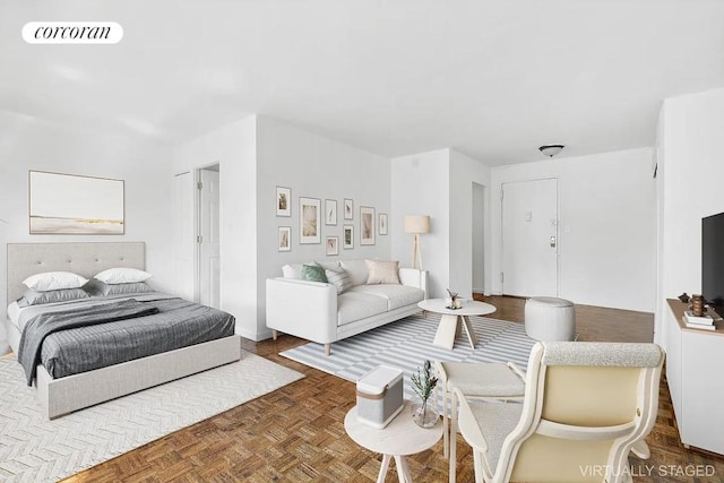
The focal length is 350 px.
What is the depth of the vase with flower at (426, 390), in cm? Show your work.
Edges: (424, 361), (429, 428)
True size: about 29.9 cm
Apparent size = sqrt((429 - 424)^2 + (428 - 361)^2) = 67 px
Distance from the camera = focal length * true size / apparent size = 350 * 29.9 / 67 = 156.2 cm
